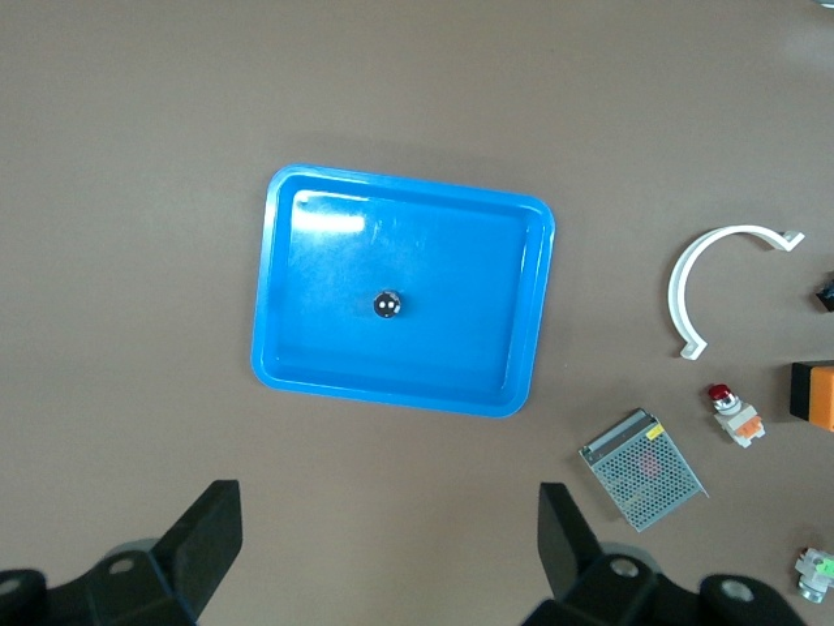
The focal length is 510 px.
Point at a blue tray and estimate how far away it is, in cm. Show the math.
Pixel: (400, 286)
Edge pixels: (259, 273), (541, 309)
Size in pixels = sqrt((541 - 259)**2 + (309 - 273)**2) = 284 px
Actual size ~ 33.4 cm
Depth = focal length * actual size / size in pixels = 510 * 33.4 / 284 = 60.0 cm
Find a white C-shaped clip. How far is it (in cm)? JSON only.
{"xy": [786, 241], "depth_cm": 59.9}
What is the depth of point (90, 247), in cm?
60.4
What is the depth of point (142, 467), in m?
0.638
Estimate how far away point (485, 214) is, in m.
0.610
